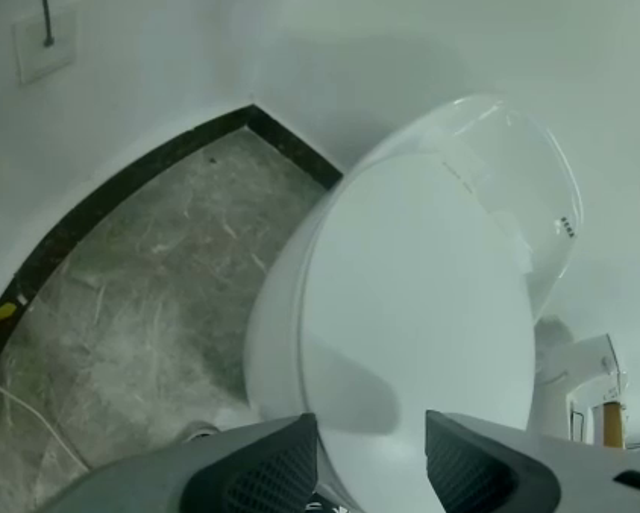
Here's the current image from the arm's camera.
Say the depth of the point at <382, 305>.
12.8 cm
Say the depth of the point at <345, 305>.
12.2 cm
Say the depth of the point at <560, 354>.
56.0 cm
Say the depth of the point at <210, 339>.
47.4 cm
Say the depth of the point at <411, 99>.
54.9 cm
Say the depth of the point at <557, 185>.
27.6 cm
